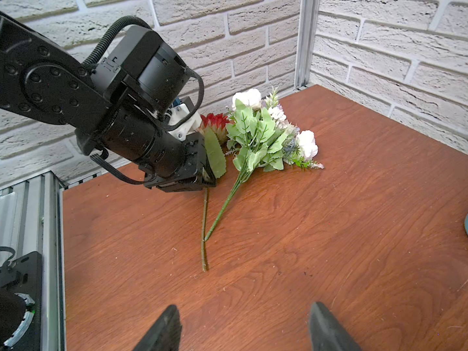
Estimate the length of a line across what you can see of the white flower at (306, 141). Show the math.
Physical size ~ 5.4 cm
Opposite edges: (303, 131), (311, 159)
Apparent size = sqrt((311 - 303)**2 + (159 - 131)**2) = 29 px
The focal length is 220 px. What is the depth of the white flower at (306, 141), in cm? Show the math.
Distance from the camera = focal length * physical size / apparent size = 220 * 5.4 / 29 = 41.0 cm
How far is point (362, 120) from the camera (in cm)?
52.6
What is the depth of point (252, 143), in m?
0.419
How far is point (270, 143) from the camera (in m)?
0.411
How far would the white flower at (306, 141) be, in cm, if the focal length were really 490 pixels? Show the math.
Distance from the camera = focal length * physical size / apparent size = 490 * 5.4 / 29 = 91.2 cm
